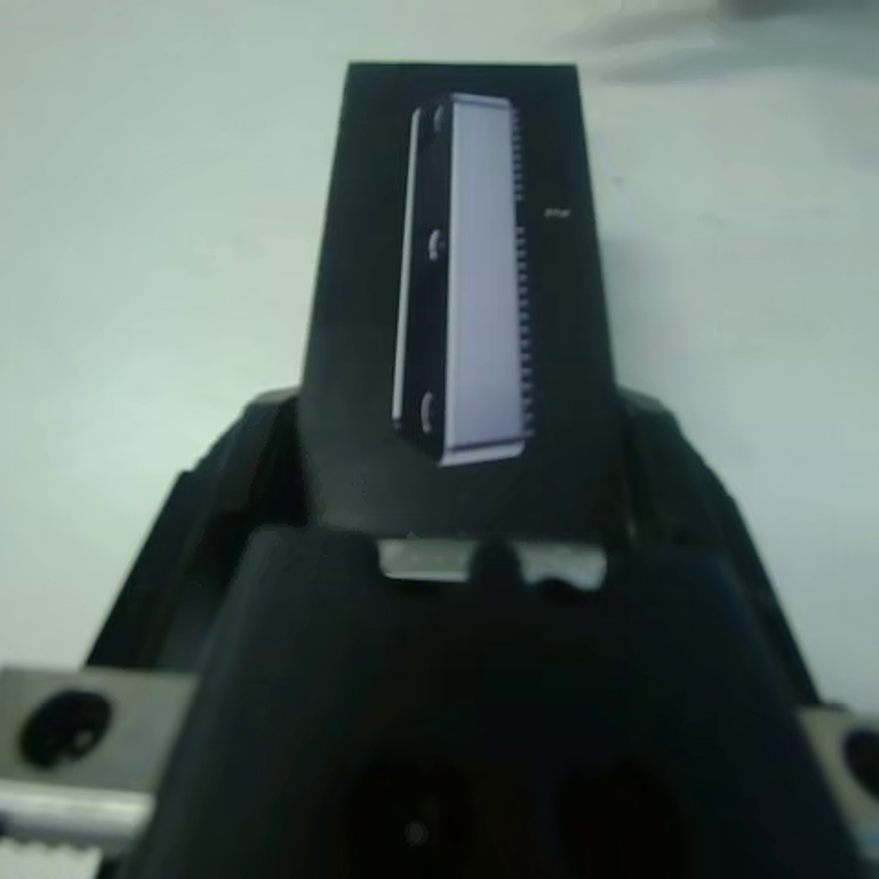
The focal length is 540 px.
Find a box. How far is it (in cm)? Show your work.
Position in the image: (460, 398)
Endpoints: (315, 299), (602, 303)
Apparent span = √((602 - 315)² + (303 - 299)²) = 287 px
Real span ≈ 5.4 cm
Depth = focal length × real span / apparent span = 540 × 5.4 / 287 = 10.2 cm
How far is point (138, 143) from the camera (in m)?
0.197
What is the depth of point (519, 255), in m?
0.104
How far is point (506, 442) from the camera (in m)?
0.091
